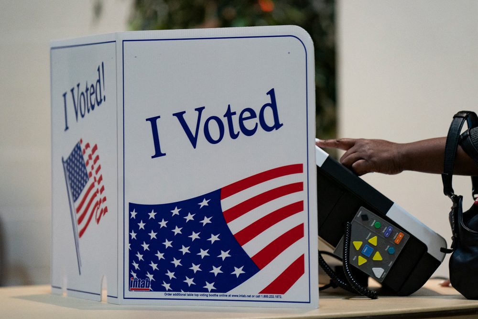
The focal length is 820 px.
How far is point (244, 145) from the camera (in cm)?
156.6
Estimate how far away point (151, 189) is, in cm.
158.3
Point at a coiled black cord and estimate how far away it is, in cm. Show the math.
Location: (348, 266)
Edge pixels: (346, 223), (362, 295)
Size in pixels = √((362 - 346)² + (295 - 223)²) = 74 px
Physical size ≈ 14.8 cm
Depth = focal length × physical size / size in pixels = 820 × 14.8 / 74 = 164.0 cm
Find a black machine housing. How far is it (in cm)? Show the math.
Location: (363, 195)
Edge pixels: (316, 160), (432, 274)
Size in pixels = √((432 - 316)² + (274 - 160)²) = 163 px
Physical size ≈ 33.3 cm
Depth = focal length × physical size / size in pixels = 820 × 33.3 / 163 = 167.5 cm
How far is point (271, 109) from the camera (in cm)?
156.0
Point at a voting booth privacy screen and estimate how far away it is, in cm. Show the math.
Location: (186, 167)
Edge pixels: (163, 31), (207, 303)
Size in pixels = √((207 - 163)² + (303 - 31)²) = 276 px
Physical size ≈ 52.8 cm
Depth = focal length × physical size / size in pixels = 820 × 52.8 / 276 = 156.9 cm
